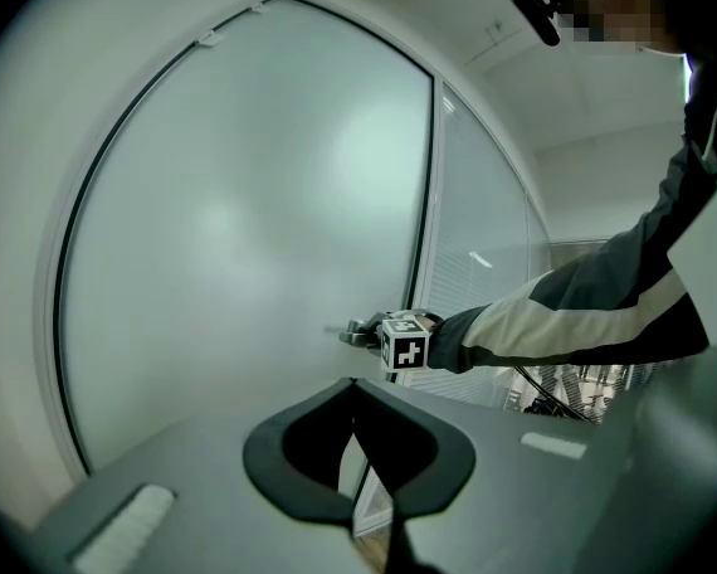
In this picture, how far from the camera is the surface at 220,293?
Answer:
32.0 cm
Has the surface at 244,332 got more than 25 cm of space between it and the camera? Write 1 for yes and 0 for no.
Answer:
1
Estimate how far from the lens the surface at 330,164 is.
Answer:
44.0 cm
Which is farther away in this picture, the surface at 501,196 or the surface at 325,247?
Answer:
the surface at 501,196
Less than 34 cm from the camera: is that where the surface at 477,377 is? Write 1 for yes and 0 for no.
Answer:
0
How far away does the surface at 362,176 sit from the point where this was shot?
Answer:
48.9 cm
